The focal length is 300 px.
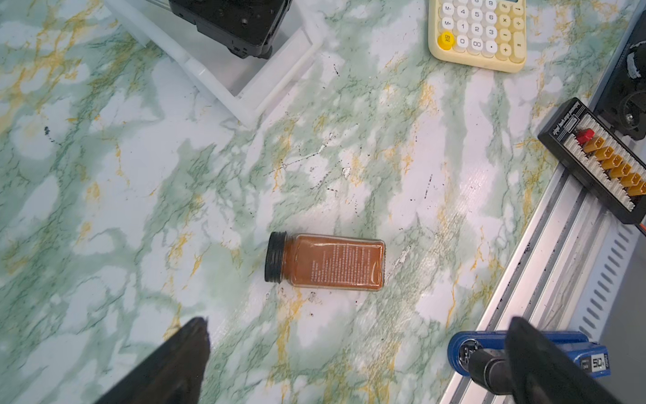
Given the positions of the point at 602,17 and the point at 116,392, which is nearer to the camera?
the point at 116,392

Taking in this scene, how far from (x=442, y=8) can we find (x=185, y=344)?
384mm

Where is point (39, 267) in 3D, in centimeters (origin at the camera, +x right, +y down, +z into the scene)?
(-24.5, 5.0, 30.4)

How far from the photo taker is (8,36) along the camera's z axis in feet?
1.028

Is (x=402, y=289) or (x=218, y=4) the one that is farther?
(x=402, y=289)

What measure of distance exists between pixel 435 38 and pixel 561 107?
0.184m

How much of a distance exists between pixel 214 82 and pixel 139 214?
143mm

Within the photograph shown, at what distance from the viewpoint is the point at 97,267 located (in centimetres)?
30.7

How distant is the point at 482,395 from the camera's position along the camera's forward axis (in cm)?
32.4

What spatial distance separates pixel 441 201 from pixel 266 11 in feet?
0.815

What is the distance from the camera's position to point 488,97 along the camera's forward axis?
0.347 meters

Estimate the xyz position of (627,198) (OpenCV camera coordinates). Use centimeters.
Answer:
(36.0, -0.3, 32.8)

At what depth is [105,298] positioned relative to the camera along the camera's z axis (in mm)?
306

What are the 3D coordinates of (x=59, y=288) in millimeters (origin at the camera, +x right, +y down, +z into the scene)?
(-227, 67, 304)

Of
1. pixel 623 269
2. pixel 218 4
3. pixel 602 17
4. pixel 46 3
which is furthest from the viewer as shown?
pixel 602 17

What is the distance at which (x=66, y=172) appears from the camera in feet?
1.016

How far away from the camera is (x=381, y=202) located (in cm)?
32.9

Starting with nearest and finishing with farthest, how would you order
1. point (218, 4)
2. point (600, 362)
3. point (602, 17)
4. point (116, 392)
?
point (116, 392)
point (218, 4)
point (600, 362)
point (602, 17)

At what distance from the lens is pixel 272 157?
32.4 cm

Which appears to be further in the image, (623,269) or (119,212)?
(623,269)

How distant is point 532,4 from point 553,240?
296 millimetres

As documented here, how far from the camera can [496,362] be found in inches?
10.53
